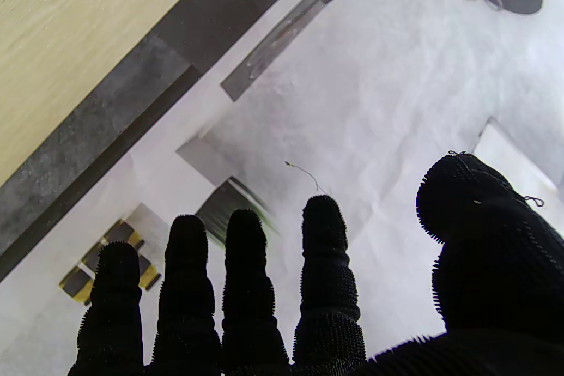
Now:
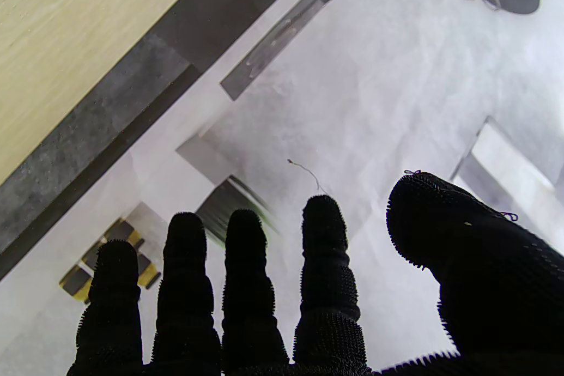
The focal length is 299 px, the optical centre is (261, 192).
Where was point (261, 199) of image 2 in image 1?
[261, 200]
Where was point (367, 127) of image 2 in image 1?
[368, 128]
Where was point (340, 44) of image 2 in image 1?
[341, 45]
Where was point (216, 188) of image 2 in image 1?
[216, 190]
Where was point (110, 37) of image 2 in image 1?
[110, 38]
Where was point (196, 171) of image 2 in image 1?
[197, 173]
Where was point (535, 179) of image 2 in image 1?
[539, 180]
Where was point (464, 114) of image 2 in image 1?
[466, 115]
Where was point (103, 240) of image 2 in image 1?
[104, 241]
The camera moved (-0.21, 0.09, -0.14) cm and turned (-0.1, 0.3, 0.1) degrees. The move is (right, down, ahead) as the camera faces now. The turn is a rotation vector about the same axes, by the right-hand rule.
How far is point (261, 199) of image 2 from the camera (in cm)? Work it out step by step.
Same point in image 1: (261, 200)
Lens distortion: small
With the camera's turn undone = (261, 200) rotated by (0.1, -0.3, -0.1) degrees = (259, 199)
Disparity in x = 259 - 261 = -2 px, too small to triangulate
Depth ≈ 44.4 cm
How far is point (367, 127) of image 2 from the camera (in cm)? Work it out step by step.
Same point in image 1: (368, 128)
Lens distortion: small
With the camera's turn undone = (368, 128) rotated by (0.1, -0.3, -0.1) degrees = (366, 127)
Disparity in x = 366 - 367 = -1 px, too small to triangulate
Depth ≈ 48.7 cm
